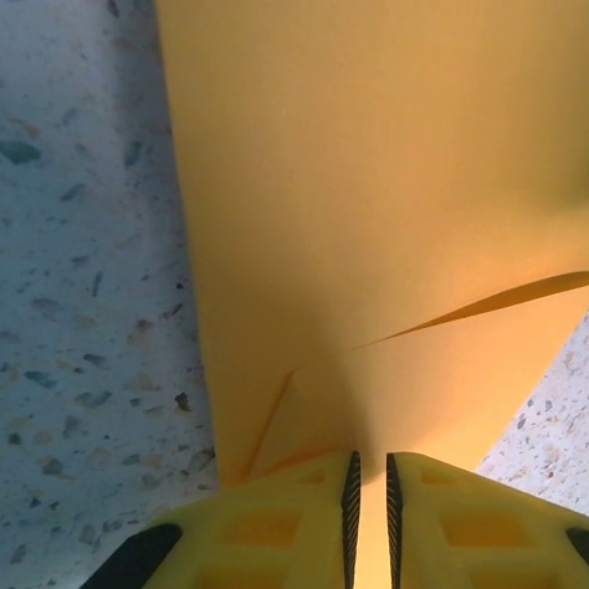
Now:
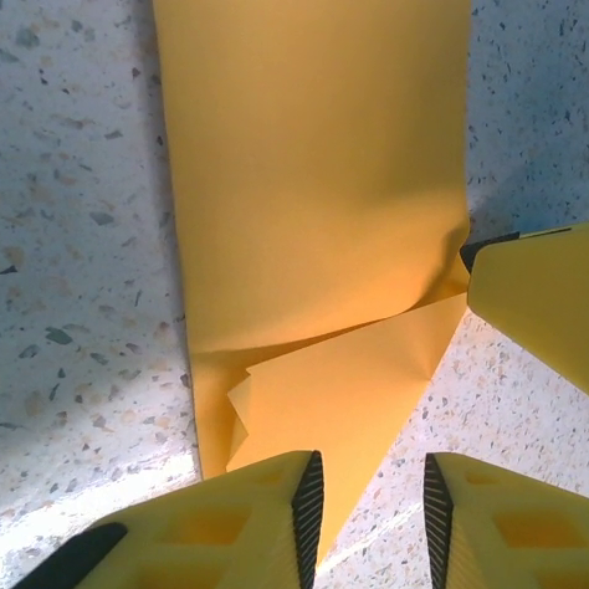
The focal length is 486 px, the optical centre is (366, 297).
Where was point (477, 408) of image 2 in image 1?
[588, 410]
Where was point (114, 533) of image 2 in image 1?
on the gripper
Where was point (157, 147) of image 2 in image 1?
[108, 20]
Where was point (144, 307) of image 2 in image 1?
[109, 298]
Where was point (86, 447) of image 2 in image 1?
[35, 503]
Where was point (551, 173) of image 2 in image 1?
out of view
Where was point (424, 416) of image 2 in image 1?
[520, 426]
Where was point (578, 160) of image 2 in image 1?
out of view
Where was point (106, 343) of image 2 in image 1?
[50, 356]
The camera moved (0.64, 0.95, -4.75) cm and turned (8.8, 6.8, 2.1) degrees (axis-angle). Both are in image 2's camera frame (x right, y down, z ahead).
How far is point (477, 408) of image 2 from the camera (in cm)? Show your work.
Match in image 1: (588, 410)
Lens distortion: small
Without the rotation = (588, 410) rotated by (-8.8, -6.8, -2.1) degrees = (535, 477)
Disparity in y = 477 − 408 = 69 px
Pixels from centre = 477 − 297 = 180 px
Depth = (focal length × move down − pixels from centre × move ahead) ÷ disparity = (486 × 0.95 − 180 × (-4.75)) ÷ 69 = (461.7 − (-855)) ÷ 69 = 1316.7 ÷ 69 = 19.1 cm
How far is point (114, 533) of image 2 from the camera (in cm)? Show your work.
Match in image 1: it moves with the camera, so can't triangulate
Depth ≈ 6.0 cm
